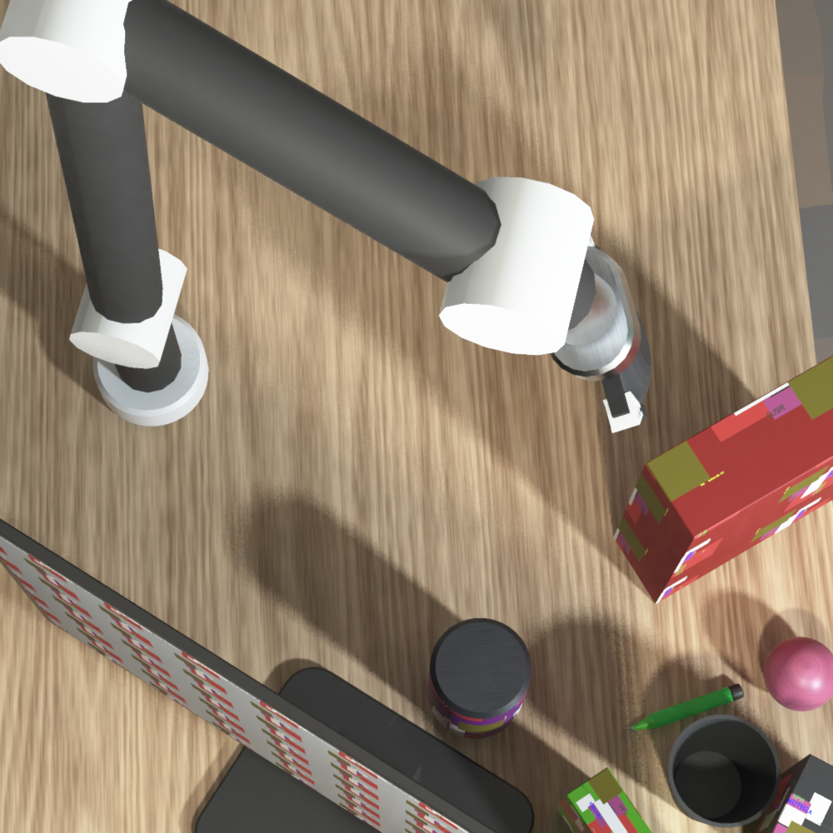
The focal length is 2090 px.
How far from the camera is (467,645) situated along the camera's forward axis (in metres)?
1.52

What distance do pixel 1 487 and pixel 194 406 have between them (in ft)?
0.55

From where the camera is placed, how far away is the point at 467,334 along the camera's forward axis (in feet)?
3.72

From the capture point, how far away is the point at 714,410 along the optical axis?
5.533 ft

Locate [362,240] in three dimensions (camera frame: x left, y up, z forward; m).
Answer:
(0.044, 0.146, 1.726)

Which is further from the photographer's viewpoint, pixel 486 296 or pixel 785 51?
pixel 785 51

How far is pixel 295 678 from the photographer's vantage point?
1.61 metres

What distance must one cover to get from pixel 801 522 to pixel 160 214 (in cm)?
58.0

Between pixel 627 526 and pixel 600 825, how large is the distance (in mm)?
230

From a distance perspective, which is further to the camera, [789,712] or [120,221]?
[789,712]

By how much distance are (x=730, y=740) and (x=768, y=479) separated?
0.775 feet

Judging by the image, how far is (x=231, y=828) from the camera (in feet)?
5.17

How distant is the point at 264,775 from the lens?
158.8cm

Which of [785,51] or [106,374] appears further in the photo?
[785,51]

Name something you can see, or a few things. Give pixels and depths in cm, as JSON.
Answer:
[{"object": "box", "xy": [731, 485], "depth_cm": 143.8}, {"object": "ball", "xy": [800, 674], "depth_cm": 156.8}]

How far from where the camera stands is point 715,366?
5.568 feet

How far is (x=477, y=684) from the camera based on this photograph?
150.9cm

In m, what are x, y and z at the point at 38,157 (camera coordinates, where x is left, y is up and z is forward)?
(0.315, 0.217, 1.744)
